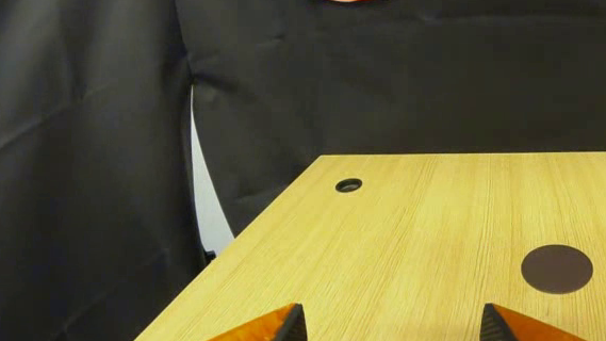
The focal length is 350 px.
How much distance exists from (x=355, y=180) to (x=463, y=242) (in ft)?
0.91

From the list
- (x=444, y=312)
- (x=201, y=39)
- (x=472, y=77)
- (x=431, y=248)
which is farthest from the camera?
(x=201, y=39)

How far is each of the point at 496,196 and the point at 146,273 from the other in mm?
779

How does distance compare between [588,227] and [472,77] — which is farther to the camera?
[472,77]

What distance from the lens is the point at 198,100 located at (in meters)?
0.85

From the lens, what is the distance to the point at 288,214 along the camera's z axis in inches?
23.10

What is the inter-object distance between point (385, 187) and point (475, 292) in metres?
0.30

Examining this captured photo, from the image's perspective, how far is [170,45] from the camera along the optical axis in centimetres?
78.0

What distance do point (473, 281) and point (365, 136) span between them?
1.501 feet

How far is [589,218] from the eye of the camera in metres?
0.34

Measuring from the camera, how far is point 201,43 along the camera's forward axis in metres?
0.80

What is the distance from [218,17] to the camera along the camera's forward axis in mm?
736

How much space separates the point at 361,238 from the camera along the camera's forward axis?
0.47 meters

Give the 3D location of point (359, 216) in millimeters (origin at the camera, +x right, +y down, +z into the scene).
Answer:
(87, 83, 525)

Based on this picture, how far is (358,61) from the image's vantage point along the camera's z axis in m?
0.64

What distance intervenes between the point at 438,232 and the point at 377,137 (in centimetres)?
33.0

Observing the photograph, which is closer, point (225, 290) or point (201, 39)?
point (225, 290)

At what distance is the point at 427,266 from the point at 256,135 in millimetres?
596

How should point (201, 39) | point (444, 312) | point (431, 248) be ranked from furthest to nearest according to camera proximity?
point (201, 39) → point (431, 248) → point (444, 312)

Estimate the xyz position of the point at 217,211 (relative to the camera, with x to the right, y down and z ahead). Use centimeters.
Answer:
(-23.8, 12.6, 91.6)

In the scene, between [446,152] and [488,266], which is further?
[446,152]

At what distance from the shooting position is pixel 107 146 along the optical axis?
665 mm

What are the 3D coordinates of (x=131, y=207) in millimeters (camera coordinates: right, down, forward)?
(-405, 96, 720)
